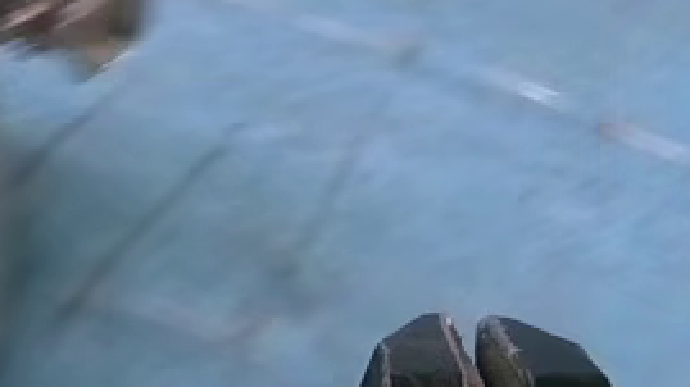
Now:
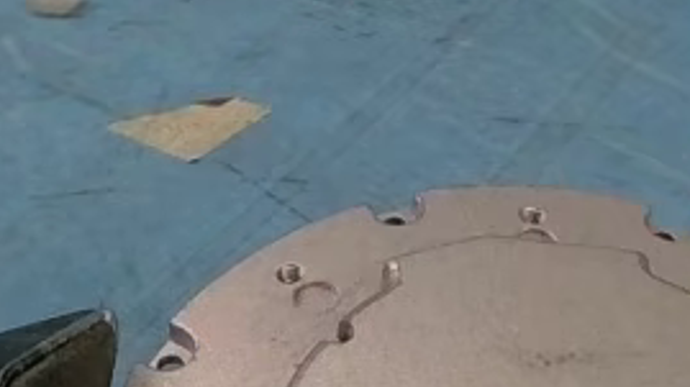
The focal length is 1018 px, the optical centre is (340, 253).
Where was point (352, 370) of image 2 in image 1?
out of view
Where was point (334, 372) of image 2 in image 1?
out of view
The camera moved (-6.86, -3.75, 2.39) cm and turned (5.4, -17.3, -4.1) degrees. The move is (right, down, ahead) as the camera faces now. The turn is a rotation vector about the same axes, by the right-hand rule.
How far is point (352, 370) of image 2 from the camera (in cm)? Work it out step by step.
Match in image 1: out of view, so can't triangulate
Estimated depth ≈ 9.7 cm
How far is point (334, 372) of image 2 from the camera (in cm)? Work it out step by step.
Match in image 1: out of view, so can't triangulate
Estimated depth ≈ 9.6 cm
